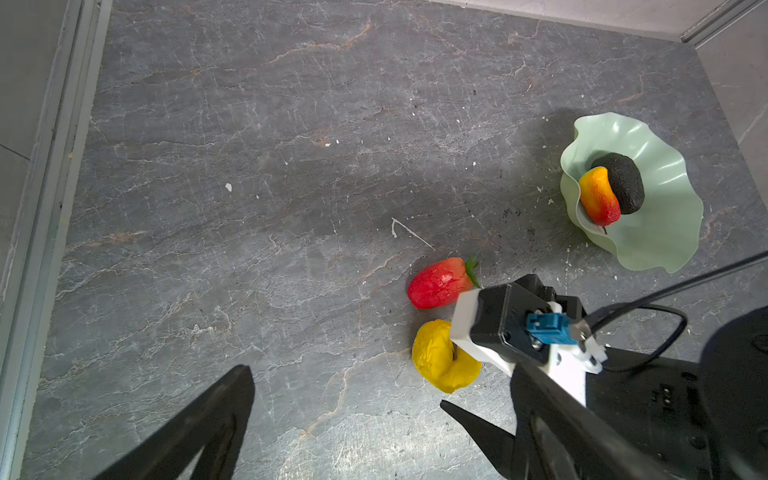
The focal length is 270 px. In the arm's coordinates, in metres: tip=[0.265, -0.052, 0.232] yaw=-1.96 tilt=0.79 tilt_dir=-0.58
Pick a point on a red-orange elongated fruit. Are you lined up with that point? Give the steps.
Red-orange elongated fruit: pixel (598, 199)
Spot straight below the gripper: (342, 343)
Error right in the picture ≈ 0.352 m
Error up in the picture ≈ 0.172 m
Picture right, in the arm's axes = (cos(yaw), sin(yaw)) = (cos(-1.96), sin(-1.96)) = (-0.379, -0.925)
Picture up, in the arm's axes = (-sin(yaw), cos(yaw)) = (0.925, -0.379)
Move = error right × picture right + error up × picture up = 0.352 × (-0.379, -0.925) + 0.172 × (0.925, -0.379) = (0.026, -0.391) m
New position = tip + move = (0.265, -0.052) + (0.026, -0.391) = (0.291, -0.443) m
Distance to move = √(0.026² + (-0.391)²) = 0.392 m
Lined up (within 0.02 m)? 0.392 ≥ 0.02, so no
